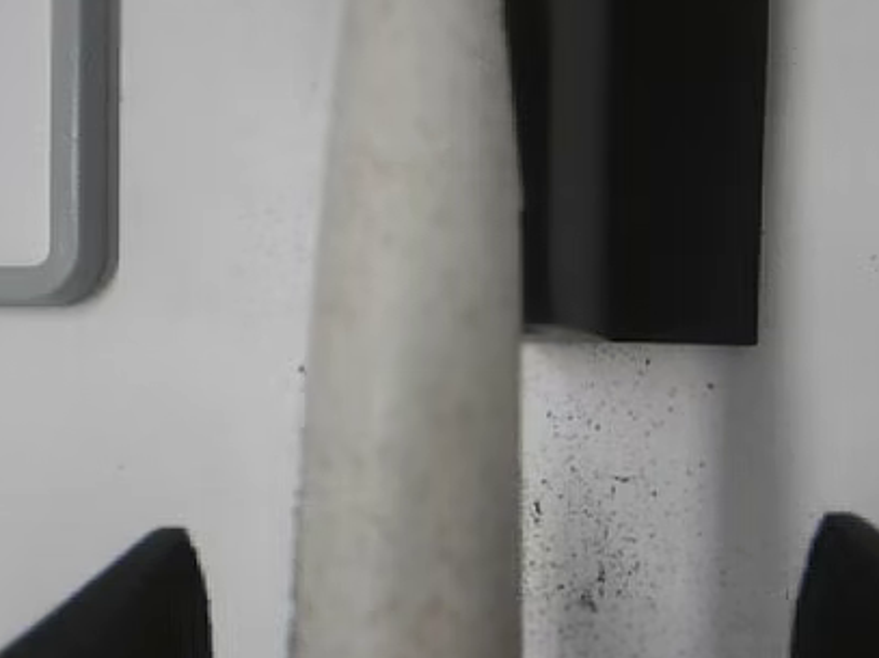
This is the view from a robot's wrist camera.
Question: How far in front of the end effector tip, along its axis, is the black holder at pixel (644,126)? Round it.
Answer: 12 centimetres more.

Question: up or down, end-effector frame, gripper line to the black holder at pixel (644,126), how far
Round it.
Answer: Offset is 3 centimetres up.

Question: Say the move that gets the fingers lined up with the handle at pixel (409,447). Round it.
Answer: The move is 1 centimetre left and 4 centimetres up.

